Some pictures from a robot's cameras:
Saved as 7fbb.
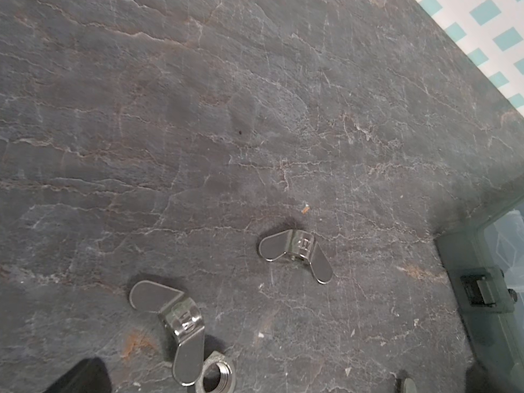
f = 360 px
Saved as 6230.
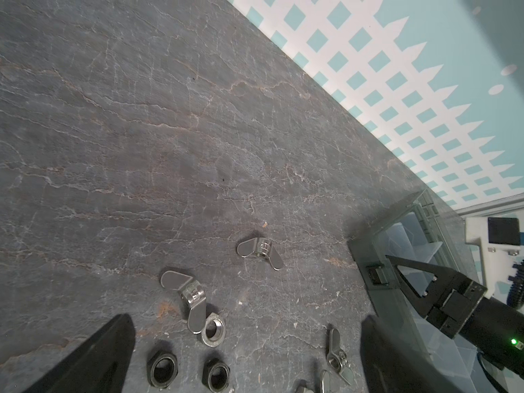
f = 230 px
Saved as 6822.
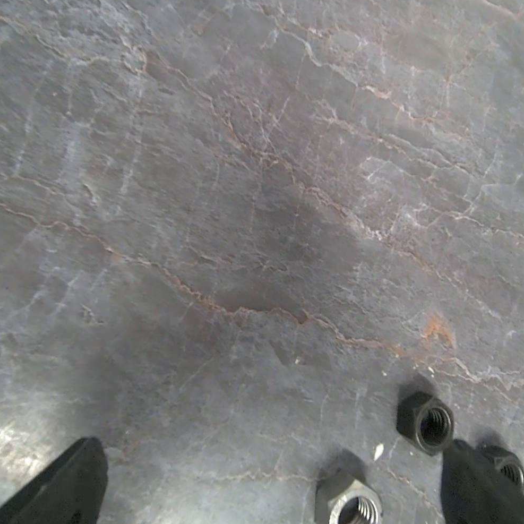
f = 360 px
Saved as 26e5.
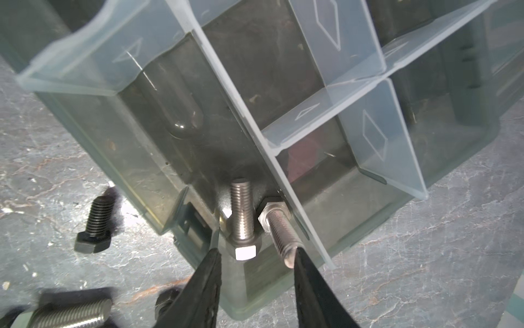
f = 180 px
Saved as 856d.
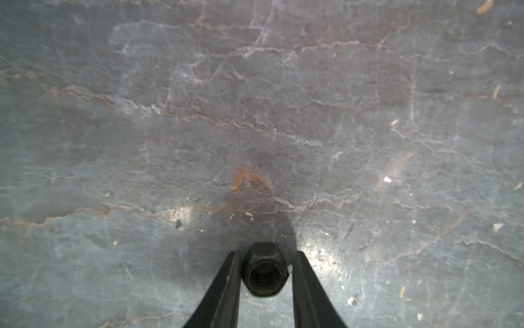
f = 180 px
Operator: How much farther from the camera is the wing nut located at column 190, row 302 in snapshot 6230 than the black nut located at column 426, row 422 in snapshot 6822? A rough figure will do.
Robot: 0.04 meters
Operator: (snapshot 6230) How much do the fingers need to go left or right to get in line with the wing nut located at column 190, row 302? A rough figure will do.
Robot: left by 0.04 meters
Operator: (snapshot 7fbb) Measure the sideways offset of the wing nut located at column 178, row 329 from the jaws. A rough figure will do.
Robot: left by 0.05 meters
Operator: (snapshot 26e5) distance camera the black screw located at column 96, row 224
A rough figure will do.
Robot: 0.12 meters
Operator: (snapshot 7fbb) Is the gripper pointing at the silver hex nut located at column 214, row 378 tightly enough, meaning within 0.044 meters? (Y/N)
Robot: N
